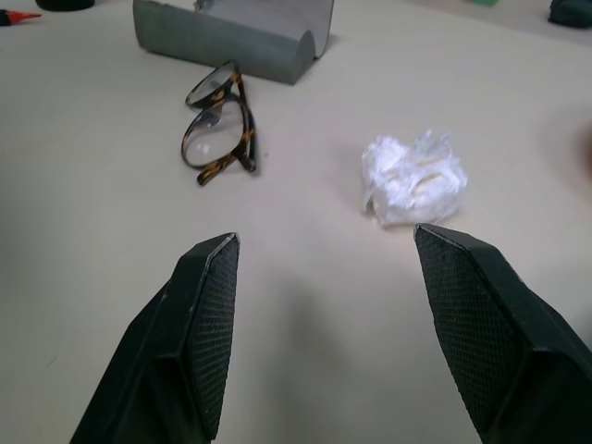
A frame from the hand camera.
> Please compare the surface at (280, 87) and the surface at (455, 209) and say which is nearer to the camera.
the surface at (455, 209)
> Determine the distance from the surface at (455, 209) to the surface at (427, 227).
10.7 centimetres
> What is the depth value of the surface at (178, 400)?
6.1 centimetres
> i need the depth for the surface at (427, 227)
9.6 centimetres
